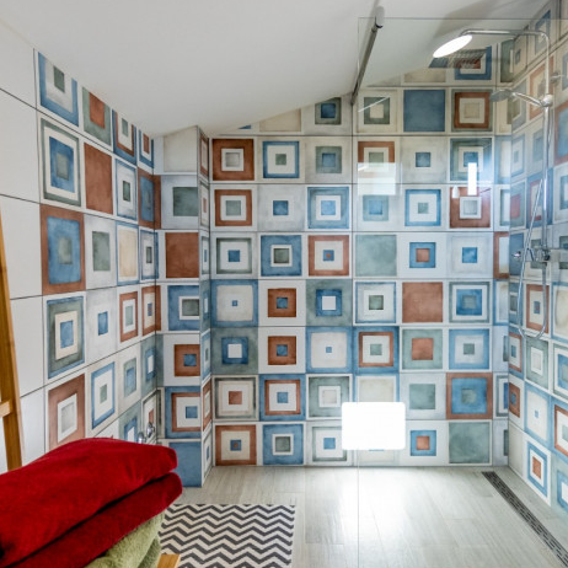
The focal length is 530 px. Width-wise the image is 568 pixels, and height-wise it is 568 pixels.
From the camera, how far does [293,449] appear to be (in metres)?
2.94

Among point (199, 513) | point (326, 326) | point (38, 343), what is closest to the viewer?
point (38, 343)

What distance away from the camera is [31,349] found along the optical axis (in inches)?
58.9

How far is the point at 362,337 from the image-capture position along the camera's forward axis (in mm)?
2443

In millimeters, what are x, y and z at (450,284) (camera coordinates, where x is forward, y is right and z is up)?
(2066, 657, -3)

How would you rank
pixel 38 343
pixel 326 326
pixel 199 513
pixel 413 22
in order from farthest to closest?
pixel 326 326
pixel 199 513
pixel 413 22
pixel 38 343

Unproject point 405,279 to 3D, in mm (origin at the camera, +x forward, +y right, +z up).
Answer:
(2094, 484, 16)

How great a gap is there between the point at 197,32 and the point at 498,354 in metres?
1.58

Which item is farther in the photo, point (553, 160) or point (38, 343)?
point (553, 160)

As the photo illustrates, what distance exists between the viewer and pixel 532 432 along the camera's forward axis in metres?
2.02

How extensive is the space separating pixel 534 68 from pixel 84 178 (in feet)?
5.41

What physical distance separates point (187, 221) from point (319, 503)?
1.53 metres

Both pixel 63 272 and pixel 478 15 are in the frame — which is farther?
pixel 478 15

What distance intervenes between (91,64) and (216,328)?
1597 millimetres

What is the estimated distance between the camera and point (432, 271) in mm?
2051

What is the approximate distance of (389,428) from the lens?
205 centimetres

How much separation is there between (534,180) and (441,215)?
370mm

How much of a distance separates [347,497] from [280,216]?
4.90 feet

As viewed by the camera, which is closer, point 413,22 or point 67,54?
point 67,54

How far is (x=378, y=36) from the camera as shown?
6.38 ft

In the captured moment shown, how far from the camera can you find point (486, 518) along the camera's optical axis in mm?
1962

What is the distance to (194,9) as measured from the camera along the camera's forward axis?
5.17ft

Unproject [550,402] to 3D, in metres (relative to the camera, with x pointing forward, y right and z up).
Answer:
(2.02, 1.04, -0.46)
